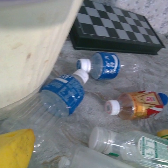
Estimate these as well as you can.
Query: Could you tell me how far to the left or right the blue-labelled bottle at column 62, row 96 is from the fingers (millimeters)?
Result: left: 60
Query: Say how far the tool tip is from the orange-labelled bottle at column 140, row 105. Give it in millimeters.
Result: 204
Query: Report the distance the blue-labelled bottle at column 62, row 96 lies ahead of the fingertips along the gripper's heading. Give it in millimeters.
Result: 109
